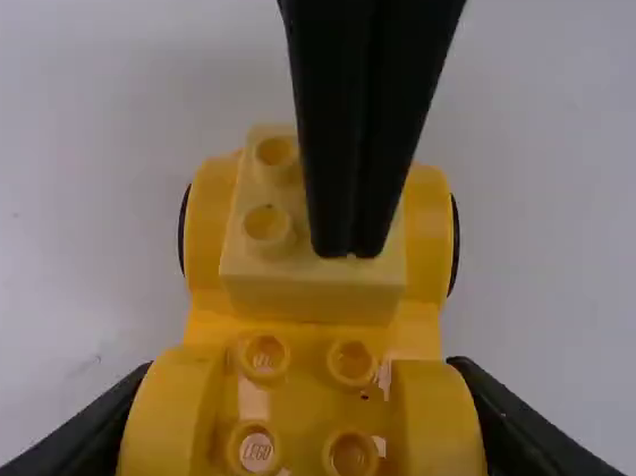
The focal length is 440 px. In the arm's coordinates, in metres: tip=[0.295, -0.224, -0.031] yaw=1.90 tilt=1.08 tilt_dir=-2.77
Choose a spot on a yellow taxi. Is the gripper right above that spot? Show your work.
Yellow taxi: at (175, 423)
Spot straight below the gripper: (304, 384)
Gap right in the image ≈ -0.018 m
Gap up in the image ≈ -0.013 m
Image right, in the arm's axes = (cos(yaw), sin(yaw)) = (cos(1.90), sin(1.90)) = (-0.323, 0.946)
Image up, in the arm's axes = (-sin(yaw), cos(yaw)) = (-0.946, -0.323)
Move = gap right × image right + gap up × image up = -0.018 × (-0.323, 0.946) + (-0.013) × (-0.946, -0.323) = (0.018, -0.013) m
Target = tip + move = (0.295, -0.224) + (0.018, -0.013) = (0.313, -0.237) m
Length of the move = √(0.018² + (-0.013)²) = 0.022 m
Lined up (within 0.02 m)? 0.022 ≥ 0.02, so no
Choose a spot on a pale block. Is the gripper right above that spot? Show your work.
Pale block: at (311, 294)
Spot straight below the gripper: (304, 384)
Gap right in the image ≈ 0.003 m
Gap up in the image ≈ 0.009 m
Image right, in the arm's axes = (cos(yaw), sin(yaw)) = (cos(1.90), sin(1.90)) = (-0.323, 0.946)
Image up, in the arm's axes = (-sin(yaw), cos(yaw)) = (-0.946, -0.323)
Move = gap right × image right + gap up × image up = 0.003 × (-0.323, 0.946) + 0.009 × (-0.946, -0.323) = (-0.009, 0.000) m
Target = tip + move = (0.295, -0.224) + (-0.009, 0.000) = (0.286, -0.224) m
Length of the move = √((-0.009)² + 0.000²) = 0.009 m
Lined up (within 0.02 m)? 0.009 < 0.02, so yes
